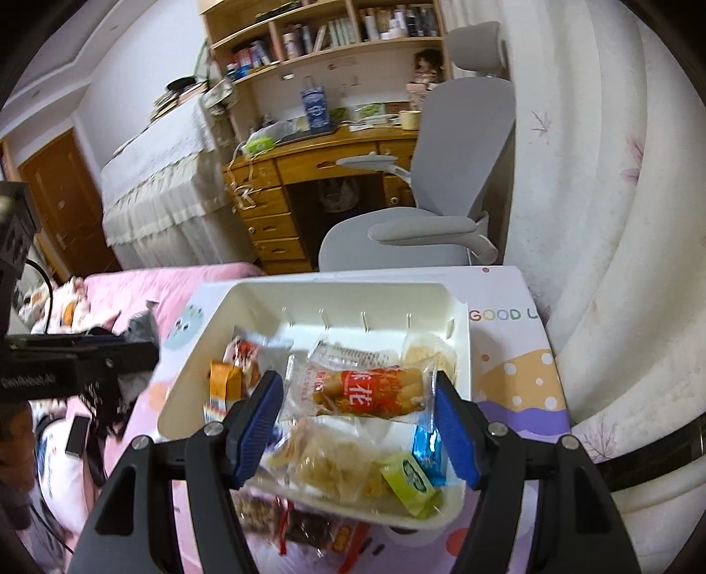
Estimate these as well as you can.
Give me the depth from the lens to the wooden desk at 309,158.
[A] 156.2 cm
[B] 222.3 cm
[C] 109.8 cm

[C]

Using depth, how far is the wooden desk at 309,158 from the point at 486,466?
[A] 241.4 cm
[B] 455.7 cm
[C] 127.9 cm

[C]

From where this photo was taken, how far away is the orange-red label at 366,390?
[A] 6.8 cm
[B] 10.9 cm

[B]

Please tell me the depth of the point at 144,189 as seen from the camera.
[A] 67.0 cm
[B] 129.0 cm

[B]

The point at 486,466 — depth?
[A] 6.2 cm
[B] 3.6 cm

[A]

